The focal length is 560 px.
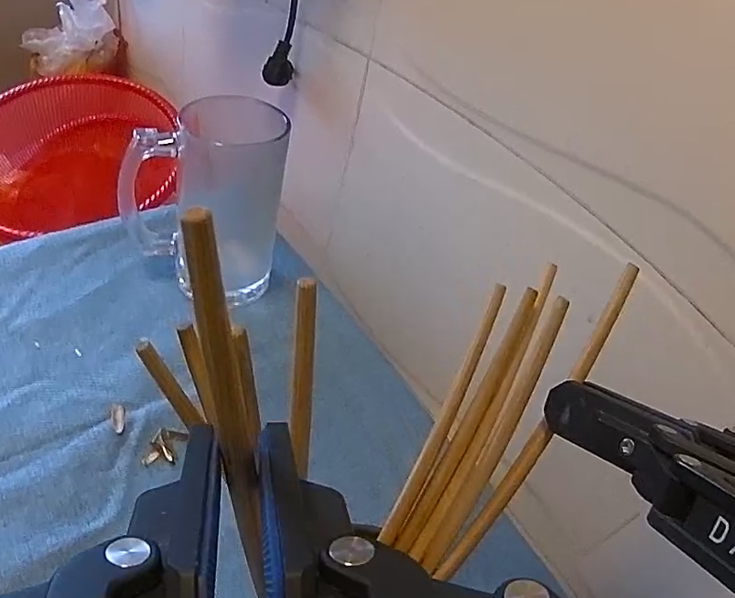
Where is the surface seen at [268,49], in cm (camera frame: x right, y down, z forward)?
(-11.1, -30.8, 64.0)

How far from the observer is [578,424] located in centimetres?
17.9

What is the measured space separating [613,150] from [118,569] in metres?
0.383

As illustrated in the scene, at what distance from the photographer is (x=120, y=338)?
1.276ft

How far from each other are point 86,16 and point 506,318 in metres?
0.962

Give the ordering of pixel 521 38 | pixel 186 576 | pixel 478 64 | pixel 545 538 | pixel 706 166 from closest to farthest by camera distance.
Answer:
pixel 186 576 < pixel 706 166 < pixel 521 38 < pixel 478 64 < pixel 545 538

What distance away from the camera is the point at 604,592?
452mm

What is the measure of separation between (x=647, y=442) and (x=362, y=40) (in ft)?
1.559

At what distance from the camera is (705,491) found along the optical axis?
110 millimetres

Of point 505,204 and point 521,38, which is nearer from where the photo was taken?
point 521,38

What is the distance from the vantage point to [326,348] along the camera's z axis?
17.11 inches

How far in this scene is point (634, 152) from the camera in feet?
1.130

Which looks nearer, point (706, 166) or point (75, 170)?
point (706, 166)

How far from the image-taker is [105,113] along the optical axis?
773 millimetres

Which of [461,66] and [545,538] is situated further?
[545,538]

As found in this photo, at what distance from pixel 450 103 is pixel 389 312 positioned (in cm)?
24.3

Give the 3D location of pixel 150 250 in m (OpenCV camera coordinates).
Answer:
(-0.173, -0.040, 0.427)

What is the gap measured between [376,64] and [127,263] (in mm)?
299

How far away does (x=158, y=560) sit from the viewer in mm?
73

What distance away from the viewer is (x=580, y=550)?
470mm

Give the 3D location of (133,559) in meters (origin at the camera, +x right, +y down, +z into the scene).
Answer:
(-0.033, 0.039, 0.071)

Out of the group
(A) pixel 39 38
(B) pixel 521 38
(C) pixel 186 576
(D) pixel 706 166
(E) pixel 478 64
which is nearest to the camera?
(C) pixel 186 576

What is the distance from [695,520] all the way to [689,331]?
0.930ft
